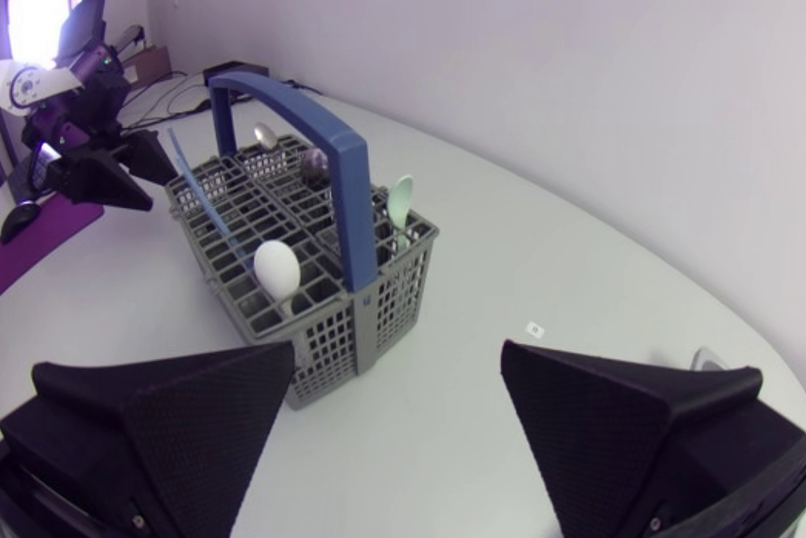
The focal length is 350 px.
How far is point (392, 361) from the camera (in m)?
0.302
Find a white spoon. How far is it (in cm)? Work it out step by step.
Location: (276, 269)
Edges: (263, 242), (292, 300)
Apparent size = sqrt((292 - 263)^2 + (300 - 242)^2) = 65 px
Actual size ≈ 3.7 cm
Distance from the camera = focal length * actual size / apparent size = 350 * 3.7 / 65 = 19.9 cm
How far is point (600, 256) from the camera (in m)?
0.420
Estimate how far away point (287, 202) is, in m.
0.259
